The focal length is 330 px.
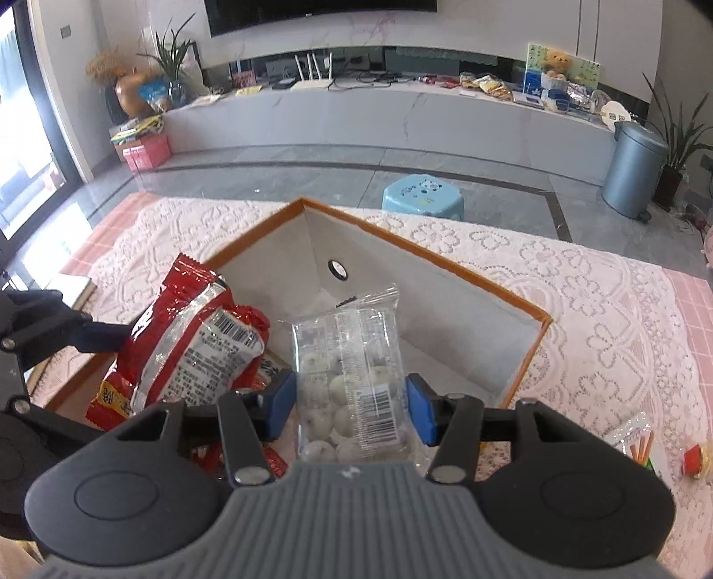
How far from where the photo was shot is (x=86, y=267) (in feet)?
1.416

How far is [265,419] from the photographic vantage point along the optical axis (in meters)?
0.091

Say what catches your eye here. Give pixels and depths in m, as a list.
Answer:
- desk (602, 321): 0.296 m

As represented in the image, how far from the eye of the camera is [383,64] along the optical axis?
1394 millimetres

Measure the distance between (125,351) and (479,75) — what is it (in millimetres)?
1775

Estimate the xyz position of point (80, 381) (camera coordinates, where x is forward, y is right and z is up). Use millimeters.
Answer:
(165, -183, -55)

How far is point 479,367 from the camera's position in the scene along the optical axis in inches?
9.50

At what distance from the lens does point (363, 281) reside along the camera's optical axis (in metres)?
0.284

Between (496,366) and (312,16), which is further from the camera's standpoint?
(312,16)

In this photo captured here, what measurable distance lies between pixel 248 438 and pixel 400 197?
90.9 centimetres

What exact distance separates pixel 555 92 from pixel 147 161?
7.314 feet

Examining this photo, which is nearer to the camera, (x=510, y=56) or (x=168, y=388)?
(x=168, y=388)

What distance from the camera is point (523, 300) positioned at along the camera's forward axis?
0.180 metres

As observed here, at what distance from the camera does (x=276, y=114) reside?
1.465 metres

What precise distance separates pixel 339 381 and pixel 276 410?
0.118ft

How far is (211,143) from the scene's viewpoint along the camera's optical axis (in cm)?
167.0

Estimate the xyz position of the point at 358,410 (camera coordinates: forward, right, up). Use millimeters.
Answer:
(122, 3, -42)

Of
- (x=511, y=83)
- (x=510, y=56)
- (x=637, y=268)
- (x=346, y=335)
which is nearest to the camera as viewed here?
(x=346, y=335)
